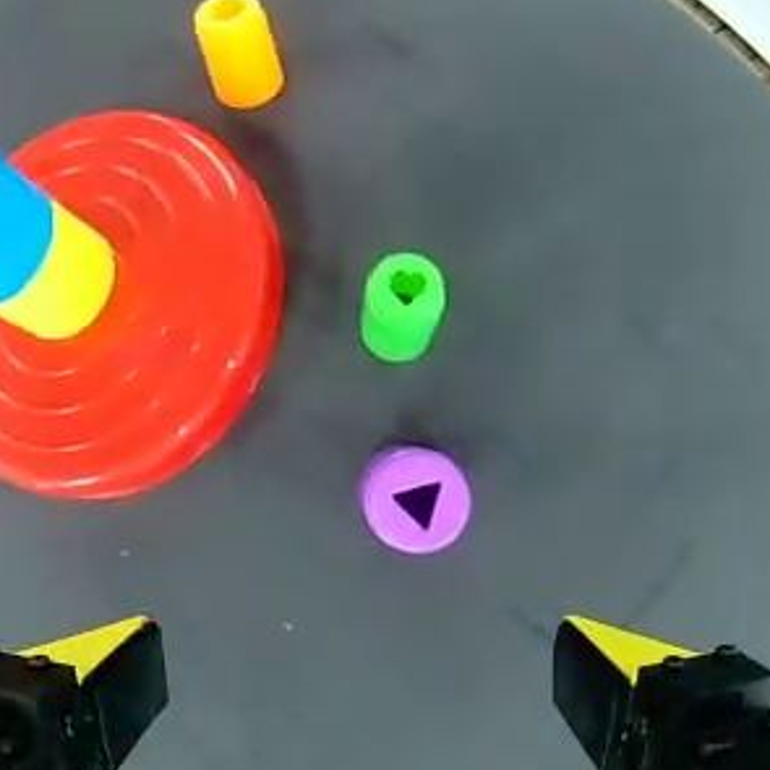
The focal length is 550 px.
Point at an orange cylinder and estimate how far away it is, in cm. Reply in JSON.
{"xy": [236, 35], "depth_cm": 17.2}
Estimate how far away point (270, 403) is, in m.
0.214
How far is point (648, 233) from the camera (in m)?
0.220
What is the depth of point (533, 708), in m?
0.212
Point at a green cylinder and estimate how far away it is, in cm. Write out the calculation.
Location: (403, 306)
Opposite edges: (364, 308), (445, 308)
Size in pixels = 445 - 364 = 81 px
True size ≈ 2.5 cm
Depth = focal length * true size / size in pixels = 550 * 2.5 / 81 = 17.0 cm
